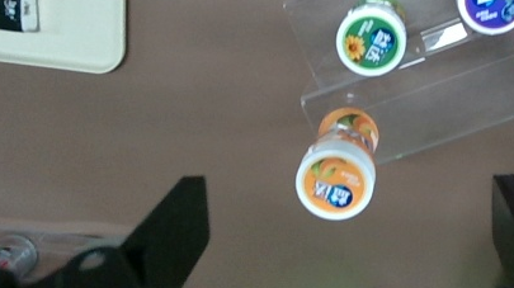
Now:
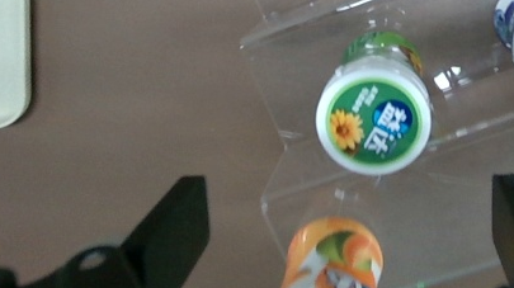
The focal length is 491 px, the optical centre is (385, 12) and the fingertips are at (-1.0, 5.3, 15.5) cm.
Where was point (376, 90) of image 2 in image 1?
[372, 22]
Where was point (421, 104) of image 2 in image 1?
[399, 30]
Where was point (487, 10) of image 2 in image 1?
out of view
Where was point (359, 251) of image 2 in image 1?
[363, 125]
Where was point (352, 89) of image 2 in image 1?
[358, 22]
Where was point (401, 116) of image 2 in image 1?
[387, 38]
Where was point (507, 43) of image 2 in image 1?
out of view
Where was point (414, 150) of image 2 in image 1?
[395, 59]
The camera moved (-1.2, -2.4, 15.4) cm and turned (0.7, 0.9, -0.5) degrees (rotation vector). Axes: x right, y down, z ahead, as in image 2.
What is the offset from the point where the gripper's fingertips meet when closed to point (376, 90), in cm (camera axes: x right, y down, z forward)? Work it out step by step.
Match in image 1: (372, 22)
Lens distortion: small
With the camera's turn undone = (372, 22) rotated by (-0.7, -0.9, 0.5) degrees = (364, 28)
Parallax in y = 28 − 90 = -62 px
Pixels from centre = 28 − 12 = 16 px
Depth = (focal length × move down − pixels from centre × move ahead) ÷ parallax = (491 × (-2.4) − 16 × 15.4) ÷ (-62) = (-1178.4 − 246.4) ÷ (-62) = -1424.8 ÷ (-62) = 23.0 cm
Right of the camera = (x − centre x) × depth ÷ focal length = (376 − 385) × 23.0 ÷ 491 = -0.4 cm
Down from the camera = (y − centre y) × depth ÷ focal length = (90 − 12) × 23.0 ÷ 491 = 3.7 cm
Offset = (right, down, depth) − fingertips = (-0.4, 3.7, 23.0) − (-1.0, 5.3, 15.5) = (0.6, -1.6, 7.5) cm
Would closing now pinch that exact spot? no
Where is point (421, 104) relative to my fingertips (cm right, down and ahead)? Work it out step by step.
Match in image 1: (399, 30)
Lens distortion: small
With the camera's turn undone = (399, 30) rotated by (-0.7, -0.9, 0.5) degrees = (391, 36)
Parallax in y = 36 − 104 = -68 px
Pixels from centre = 36 − 12 = 24 px
Depth = (focal length × move down − pixels from centre × move ahead) ÷ parallax = (491 × (-2.4) − 24 × 15.4) ÷ (-68) = (-1178.4 − 369.6) ÷ (-68) = -1548 ÷ (-68) = 22.8 cm
Right of the camera = (x − centre x) × depth ÷ focal length = (421 − 385) × 22.8 ÷ 491 = 1.7 cm
Down from the camera = (y − centre y) × depth ÷ focal length = (104 − 12) × 22.8 ÷ 491 = 4.3 cm
Offset = (right, down, depth) − fingertips = (1.7, 4.3, 22.8) − (-1.0, 5.3, 15.5) = (2.7, -1.0, 7.3) cm
Would closing now pinch that exact spot? no
